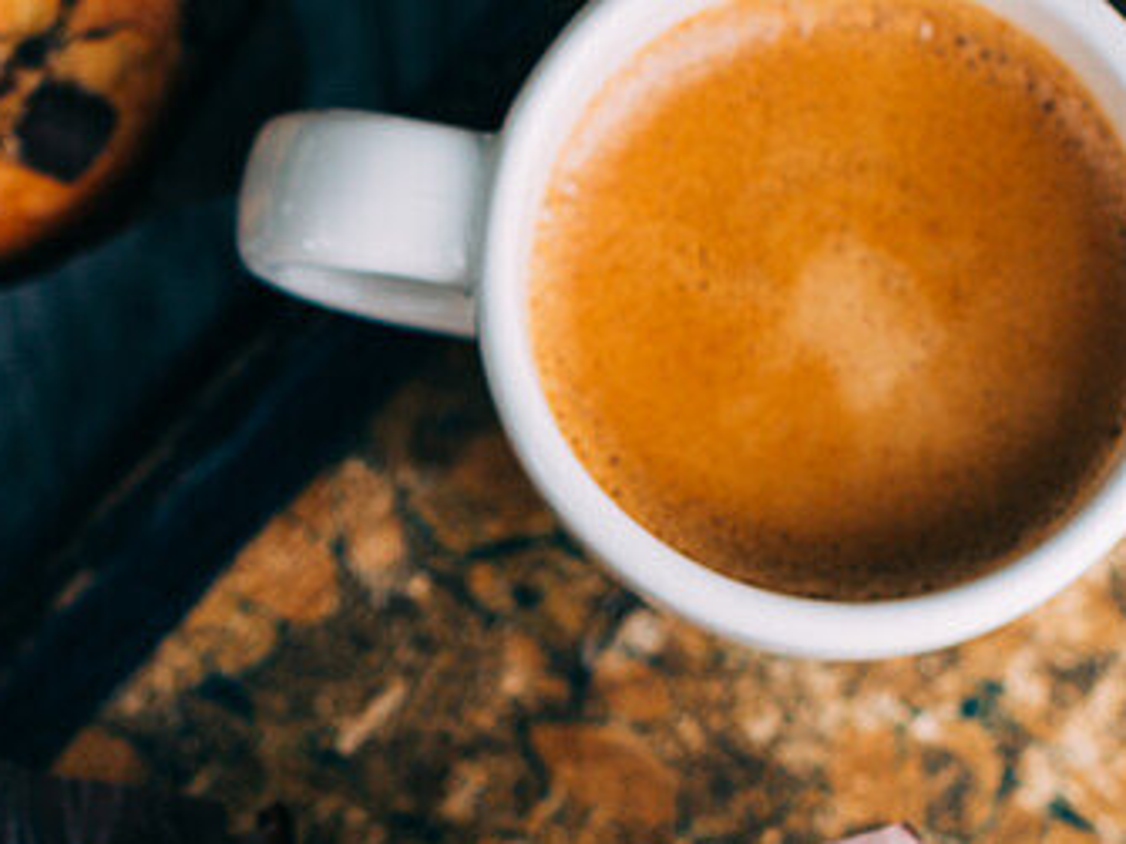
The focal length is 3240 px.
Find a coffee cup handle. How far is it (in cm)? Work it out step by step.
Location: (368, 216)
Edge pixels: (243, 173), (478, 250)
Apparent span = sqrt((478 - 243)^2 + (250 - 173)^2) = 247 px
Actual span: about 2.3 cm
Distance = focal length * actual span / apparent span = 3240 * 2.3 / 247 = 30.2 cm
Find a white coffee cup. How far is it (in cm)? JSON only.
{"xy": [495, 183], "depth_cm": 30.4}
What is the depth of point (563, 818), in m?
0.34
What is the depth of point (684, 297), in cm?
32.5
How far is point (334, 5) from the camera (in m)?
0.39
